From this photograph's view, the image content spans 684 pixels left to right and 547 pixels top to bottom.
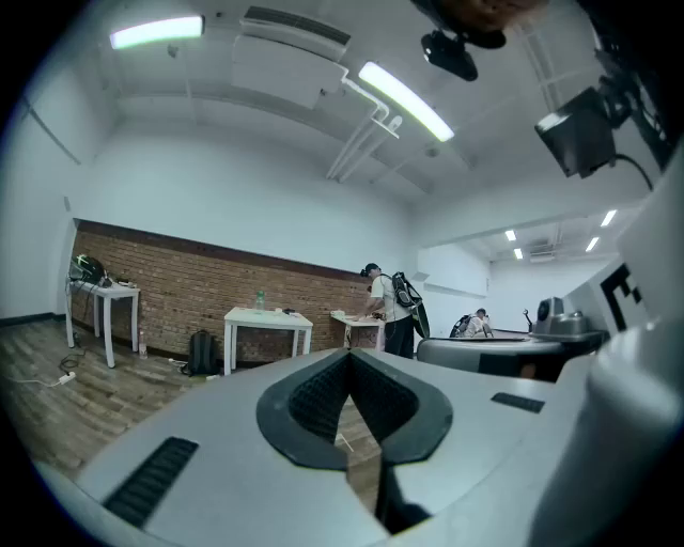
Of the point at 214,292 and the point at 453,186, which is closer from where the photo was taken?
the point at 214,292

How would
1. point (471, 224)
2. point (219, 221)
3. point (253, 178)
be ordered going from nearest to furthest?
point (219, 221)
point (253, 178)
point (471, 224)

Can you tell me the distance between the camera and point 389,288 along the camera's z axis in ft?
5.527

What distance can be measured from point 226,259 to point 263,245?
47.7 cm

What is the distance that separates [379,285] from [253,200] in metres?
1.769

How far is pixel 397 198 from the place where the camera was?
2821mm

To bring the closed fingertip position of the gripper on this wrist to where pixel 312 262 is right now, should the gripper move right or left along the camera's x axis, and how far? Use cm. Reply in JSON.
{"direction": "left", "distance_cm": 41.6}

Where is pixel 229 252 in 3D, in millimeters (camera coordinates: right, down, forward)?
(-1342, -224, 1617)

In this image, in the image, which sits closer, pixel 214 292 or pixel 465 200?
pixel 214 292

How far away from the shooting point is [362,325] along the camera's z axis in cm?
170.4

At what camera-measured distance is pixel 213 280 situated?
1.509 m

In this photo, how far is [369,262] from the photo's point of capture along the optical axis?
2.375 meters

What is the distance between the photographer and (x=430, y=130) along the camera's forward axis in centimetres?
135.8

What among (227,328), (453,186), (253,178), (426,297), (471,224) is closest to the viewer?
(227,328)

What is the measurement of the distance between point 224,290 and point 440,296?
3.917 m

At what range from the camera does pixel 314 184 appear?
2.047 m

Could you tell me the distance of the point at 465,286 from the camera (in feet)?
12.476

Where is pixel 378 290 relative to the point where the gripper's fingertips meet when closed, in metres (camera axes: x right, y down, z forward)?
(0.353, 0.143, 1.608)

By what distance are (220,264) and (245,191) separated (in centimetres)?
89.9

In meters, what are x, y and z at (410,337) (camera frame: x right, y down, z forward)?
(0.749, 0.748, 1.700)

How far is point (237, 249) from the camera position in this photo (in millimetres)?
1559

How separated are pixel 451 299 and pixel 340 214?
3362mm

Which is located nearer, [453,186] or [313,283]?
[313,283]

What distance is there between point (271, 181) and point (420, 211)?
2.577 metres

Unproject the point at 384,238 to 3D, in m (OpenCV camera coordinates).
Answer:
(0.632, -0.546, 2.564)

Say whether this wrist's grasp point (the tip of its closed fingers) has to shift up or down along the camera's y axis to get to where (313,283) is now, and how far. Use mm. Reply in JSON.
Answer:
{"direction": "down", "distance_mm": 99}

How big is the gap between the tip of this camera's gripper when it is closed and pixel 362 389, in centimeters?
3.0
